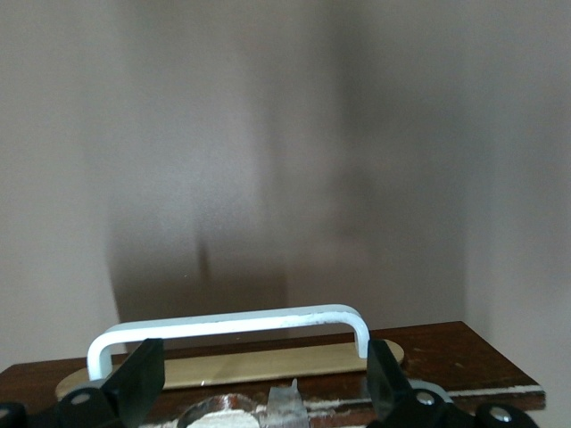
How do pixel (178,185) and pixel (118,341) compare, which is closer to the camera?
Answer:
Pixel (118,341) is nearer the lens.
How do pixel (50,235) and pixel (392,407) compare, which is closer to the camera?
Answer:
Pixel (392,407) is nearer the lens.
So is pixel (246,53) further from the camera than 27 in, would you say? Yes or no?
Answer:
No
